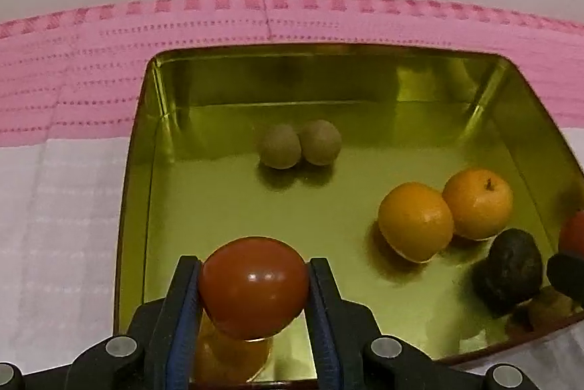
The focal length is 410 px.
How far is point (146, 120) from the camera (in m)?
0.201
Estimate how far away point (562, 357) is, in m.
0.154
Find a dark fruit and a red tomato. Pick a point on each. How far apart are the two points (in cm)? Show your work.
Dark fruit: at (507, 277), depth ~ 16.3 cm
Red tomato: at (254, 280), depth ~ 9.9 cm
Gap across the image ~ 12.4 cm
Depth gap = 16.3 - 9.9 = 6.4 cm
Straight-line distance = sqrt(gap across the image**2 + depth gap**2) = sqrt(12.4**2 + 6.4**2) = 14.0 cm
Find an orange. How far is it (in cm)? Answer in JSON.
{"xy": [414, 214], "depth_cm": 18.0}
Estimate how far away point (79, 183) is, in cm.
22.3
